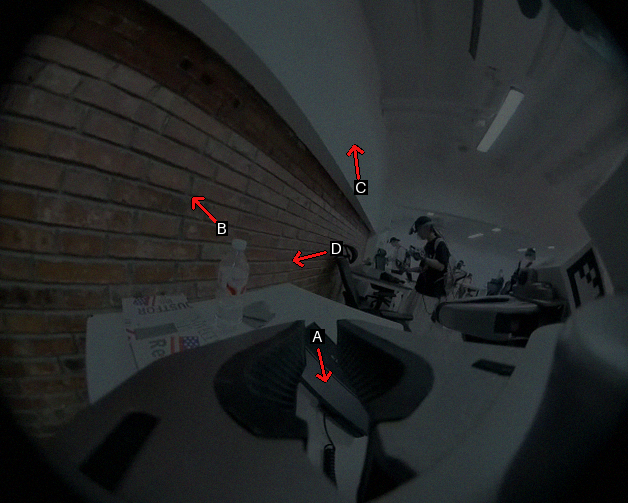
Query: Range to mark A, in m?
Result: 0.213 meters.
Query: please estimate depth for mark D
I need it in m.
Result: 0.877 meters.
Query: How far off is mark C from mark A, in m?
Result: 1.159 meters.
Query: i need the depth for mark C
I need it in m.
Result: 0.895 meters.
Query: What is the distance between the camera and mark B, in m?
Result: 0.353 meters.
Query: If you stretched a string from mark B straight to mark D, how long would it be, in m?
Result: 0.598 meters.
